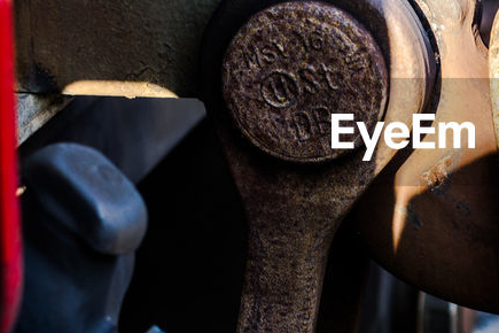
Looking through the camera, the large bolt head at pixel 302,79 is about 0.78 metres away.
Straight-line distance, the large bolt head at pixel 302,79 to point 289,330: 0.11 metres.
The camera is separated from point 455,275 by 0.84 metres.
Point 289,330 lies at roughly 0.81 metres from the camera.
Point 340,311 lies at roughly 0.91 metres from the camera.
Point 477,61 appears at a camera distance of 0.83 metres.
